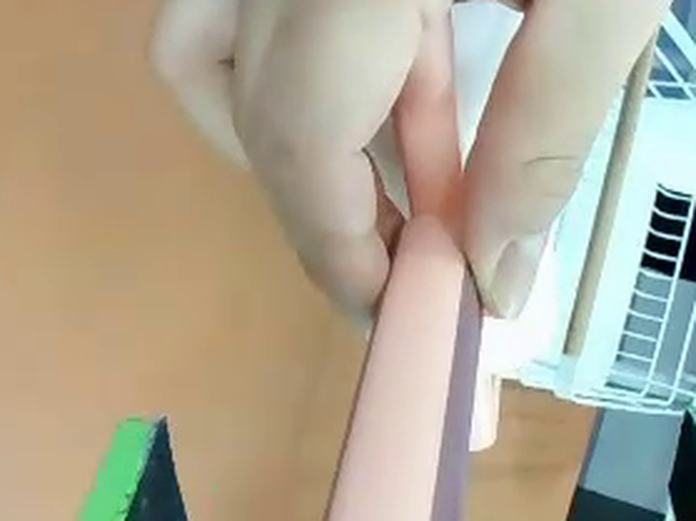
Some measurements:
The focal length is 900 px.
Find the distance between the point at (532, 442) and the camera. Use a full sentence.
Answer:
Along the camera's viewing axis, the point at (532, 442) is 91 centimeters out.
Tell me how far into the scene the point at (140, 170) sits, measured from the camera. Use a full sentence.
Answer:
The point at (140, 170) has a depth from the camera of 46 centimeters.
Check whether the distance from the camera to the point at (81, 417) exceeds 20 centimeters.
Answer:
Yes
